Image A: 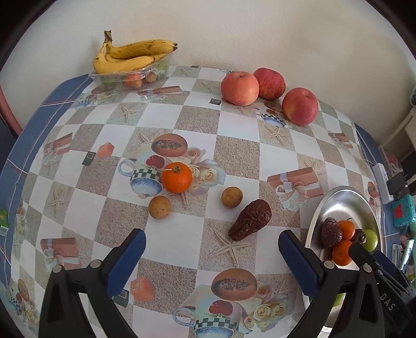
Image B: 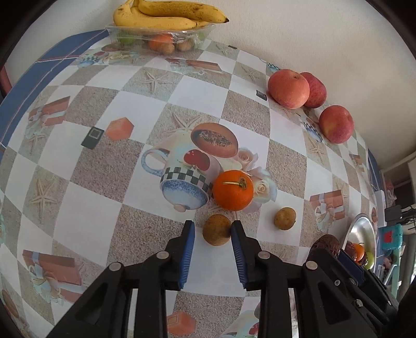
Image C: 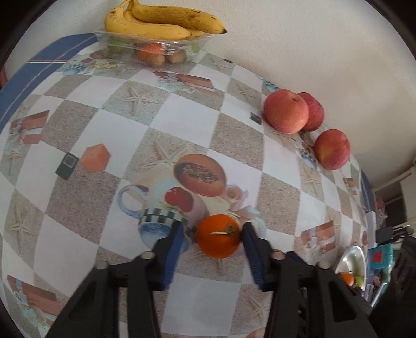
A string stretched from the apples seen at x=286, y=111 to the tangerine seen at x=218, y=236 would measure 18.6 centimetres.
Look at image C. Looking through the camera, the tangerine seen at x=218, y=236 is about 10.9 centimetres away.
